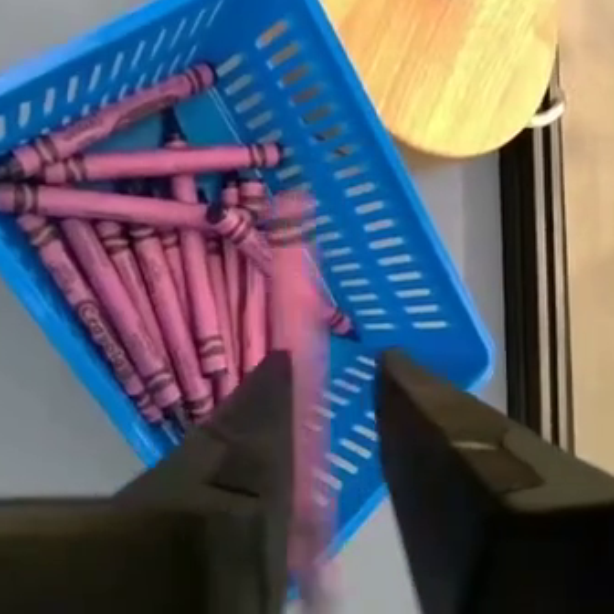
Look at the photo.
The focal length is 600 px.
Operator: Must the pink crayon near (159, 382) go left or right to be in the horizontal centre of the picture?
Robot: Right.
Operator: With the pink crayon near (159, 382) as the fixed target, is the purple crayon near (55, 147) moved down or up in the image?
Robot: Down.
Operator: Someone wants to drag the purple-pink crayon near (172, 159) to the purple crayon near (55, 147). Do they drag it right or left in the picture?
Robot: Left.
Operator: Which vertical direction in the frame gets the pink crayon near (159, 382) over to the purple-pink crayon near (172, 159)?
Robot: Up.
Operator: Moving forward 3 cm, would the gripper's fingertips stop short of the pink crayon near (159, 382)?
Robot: Yep.
